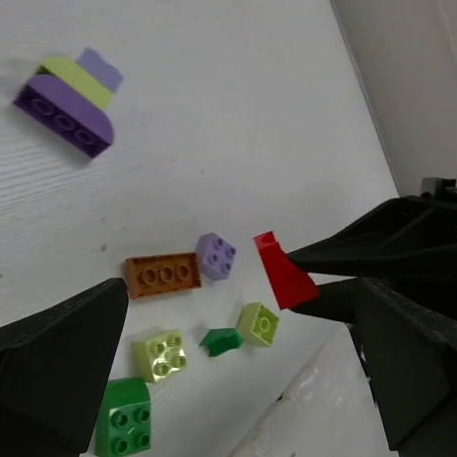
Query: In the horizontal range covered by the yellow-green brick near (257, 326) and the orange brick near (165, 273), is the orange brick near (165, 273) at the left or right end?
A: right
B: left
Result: B
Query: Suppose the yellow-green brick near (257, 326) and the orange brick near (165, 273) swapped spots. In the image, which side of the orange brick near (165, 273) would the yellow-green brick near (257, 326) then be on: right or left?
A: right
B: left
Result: B
